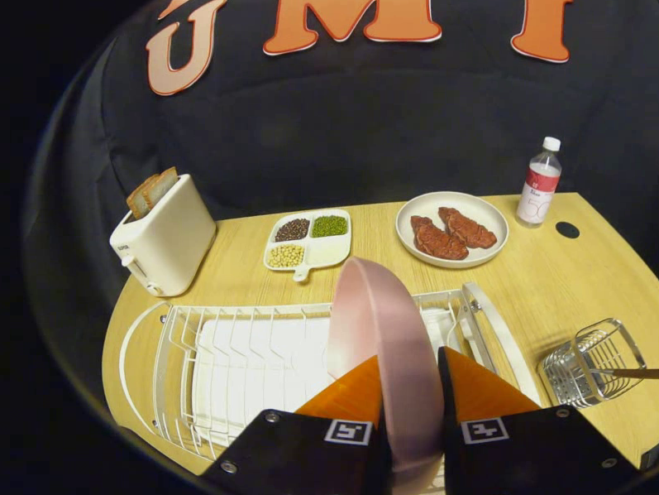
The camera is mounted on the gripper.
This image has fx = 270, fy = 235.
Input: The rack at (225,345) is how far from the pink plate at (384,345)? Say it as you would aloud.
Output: three hundred twenty-three millimetres
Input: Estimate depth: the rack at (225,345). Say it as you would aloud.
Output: three hundred forty-two millimetres
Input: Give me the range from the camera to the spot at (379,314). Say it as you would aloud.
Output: one hundred nine millimetres
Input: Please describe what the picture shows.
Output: A gripper holds a pink dish above a white wire rack on a wooden table, with various food items and kitchen objects arranged around it against a dark cloth backdrop.
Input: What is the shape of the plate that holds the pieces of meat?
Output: The plate that holds the pieces of meat is round.
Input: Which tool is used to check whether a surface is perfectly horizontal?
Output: A spirit level
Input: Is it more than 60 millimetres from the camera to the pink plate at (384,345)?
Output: yes
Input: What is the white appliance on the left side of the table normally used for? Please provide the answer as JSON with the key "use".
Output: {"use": "toasting slices of bread"}
